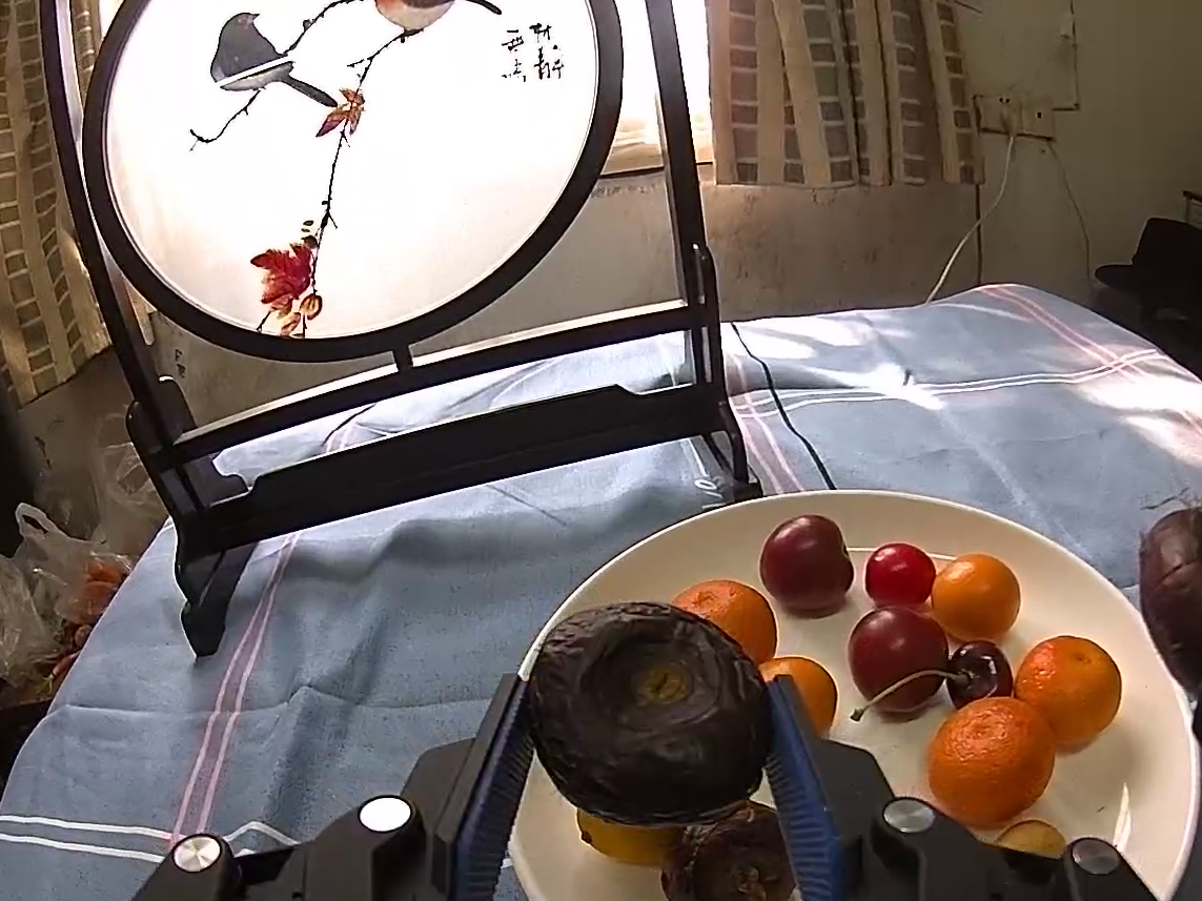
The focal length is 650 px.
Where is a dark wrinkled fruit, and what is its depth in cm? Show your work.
Pixel: (650, 711)
Edge pixels: (530, 725), (768, 704)
Size in the image = sqrt((768 - 530)**2 + (725 - 704)**2) = 239 px
Actual size ~ 4.1 cm
Distance = focal length * actual size / size in the image = 650 * 4.1 / 239 = 11.2 cm
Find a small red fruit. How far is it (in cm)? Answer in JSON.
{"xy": [899, 574], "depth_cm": 26.1}
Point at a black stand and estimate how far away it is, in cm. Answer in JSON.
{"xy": [350, 127], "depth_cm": 25.8}
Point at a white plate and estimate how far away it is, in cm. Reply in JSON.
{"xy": [1160, 769], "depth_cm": 16.2}
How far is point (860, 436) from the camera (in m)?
0.410
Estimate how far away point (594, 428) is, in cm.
37.7
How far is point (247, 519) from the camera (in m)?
0.363
